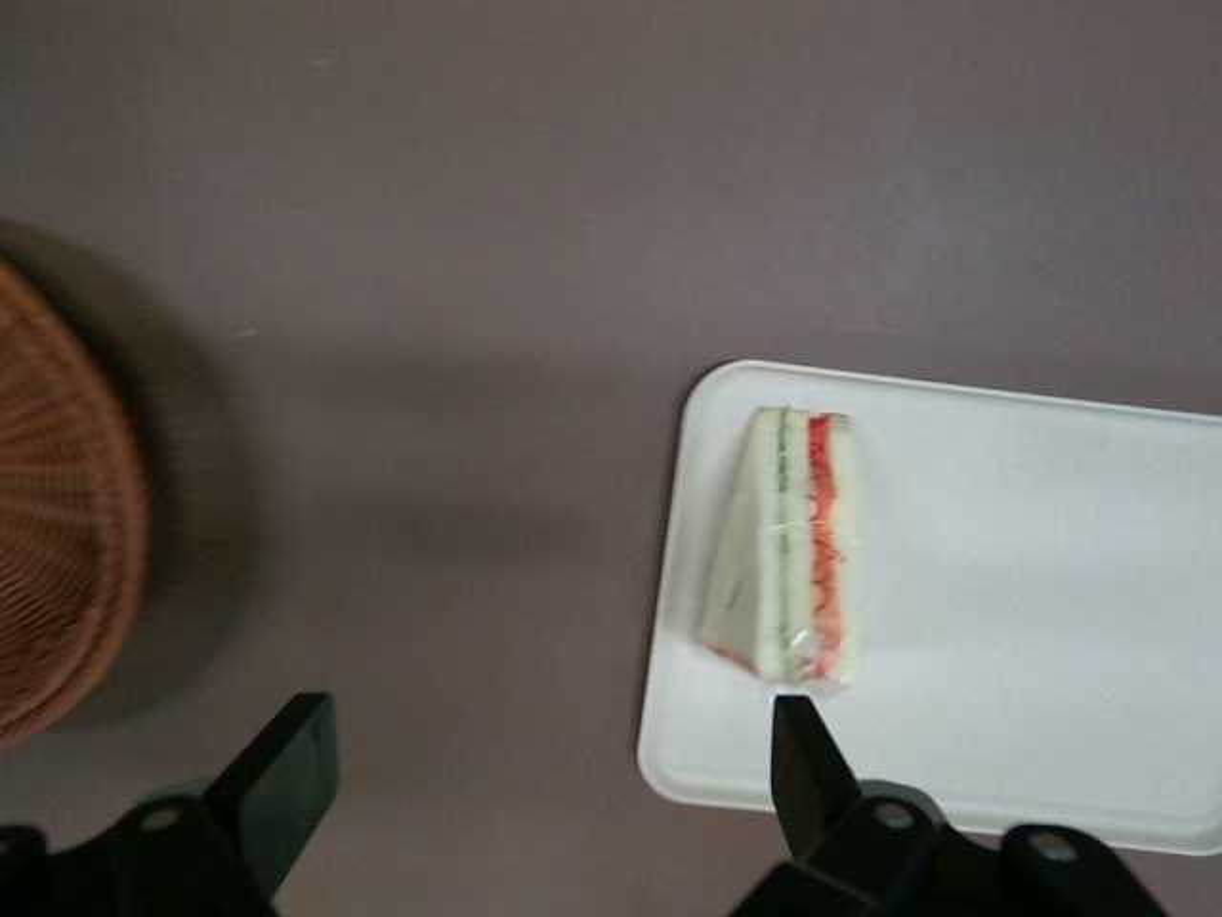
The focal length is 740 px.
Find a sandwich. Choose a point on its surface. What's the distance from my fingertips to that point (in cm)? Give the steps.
Where the fingertips would meet: at (561, 706), depth ≈ 16.3 cm
Sandwich: at (795, 547), depth ≈ 35.6 cm
Forward = object depth - fingertip depth = 35.6 - 16.3 = 19.3 cm
Right of the fingertips ≈ 9.8 cm
Down from the fingertips ≈ -1.5 cm
Distance = √(forward² + right² + down²) = √(19.3² + 9.8² + (-1.5)²) = 21.7 cm
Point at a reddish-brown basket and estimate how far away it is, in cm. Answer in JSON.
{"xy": [60, 535], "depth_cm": 40.6}
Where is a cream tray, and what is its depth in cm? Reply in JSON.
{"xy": [1032, 631], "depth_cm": 42.5}
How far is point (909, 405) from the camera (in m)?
0.399
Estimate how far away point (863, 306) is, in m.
0.390
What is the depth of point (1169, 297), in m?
0.387
